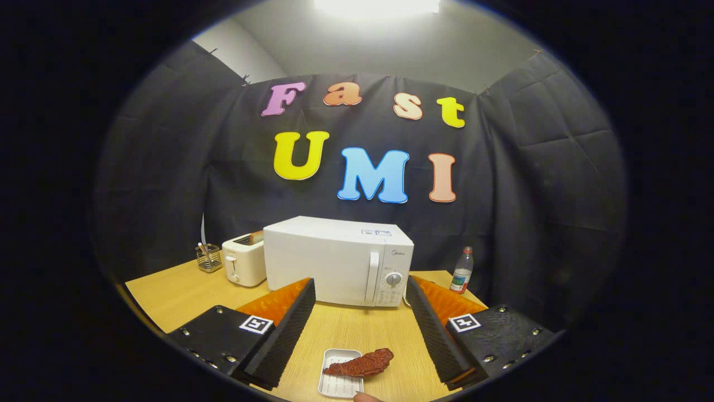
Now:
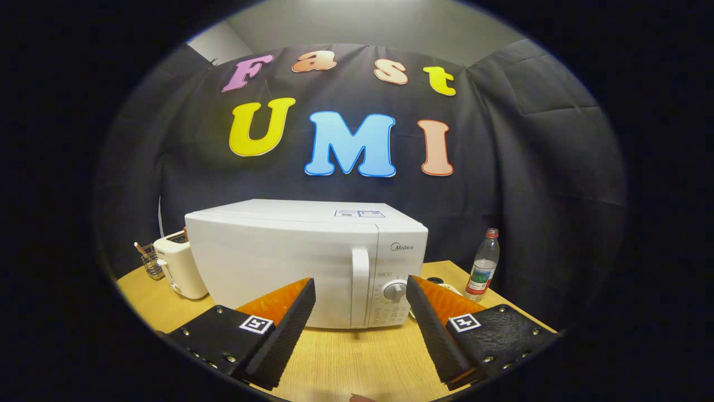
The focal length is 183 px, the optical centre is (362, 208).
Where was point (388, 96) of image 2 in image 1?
[405, 132]
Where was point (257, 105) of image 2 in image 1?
[297, 135]
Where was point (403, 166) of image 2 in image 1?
[414, 194]
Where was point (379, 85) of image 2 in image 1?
[397, 121]
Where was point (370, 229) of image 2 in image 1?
[380, 242]
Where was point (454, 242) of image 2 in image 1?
[452, 257]
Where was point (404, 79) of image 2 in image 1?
[419, 114]
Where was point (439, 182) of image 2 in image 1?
[443, 207]
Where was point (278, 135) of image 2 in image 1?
[316, 165]
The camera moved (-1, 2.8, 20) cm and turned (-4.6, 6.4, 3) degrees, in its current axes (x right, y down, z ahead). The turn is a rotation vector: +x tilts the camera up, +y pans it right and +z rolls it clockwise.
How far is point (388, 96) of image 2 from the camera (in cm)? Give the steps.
In image 1: (405, 132)
Lens distortion: too large to triangulate
Depth ≈ 66.3 cm
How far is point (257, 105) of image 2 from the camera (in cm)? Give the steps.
In image 1: (297, 135)
Lens distortion: too large to triangulate
Depth ≈ 57.6 cm
